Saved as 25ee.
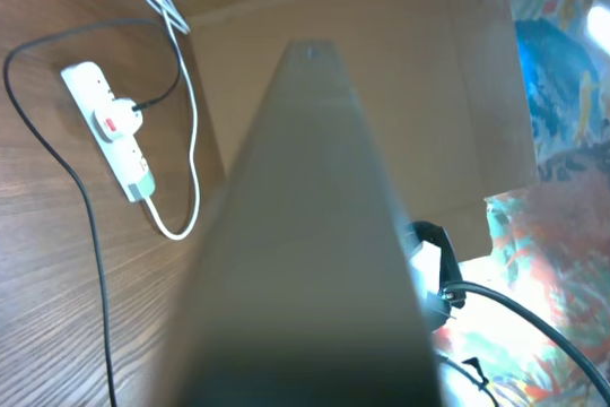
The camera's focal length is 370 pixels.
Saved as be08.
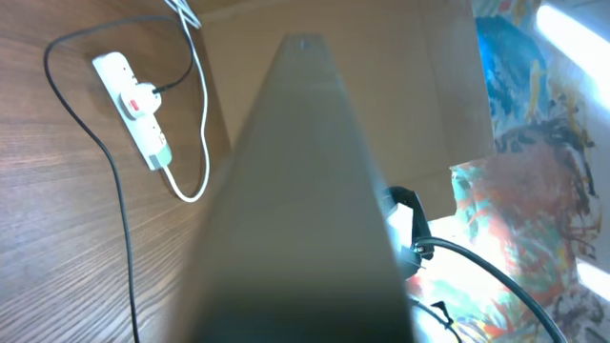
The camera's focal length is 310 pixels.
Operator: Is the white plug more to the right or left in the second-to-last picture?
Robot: left
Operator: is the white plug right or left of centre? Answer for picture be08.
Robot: left
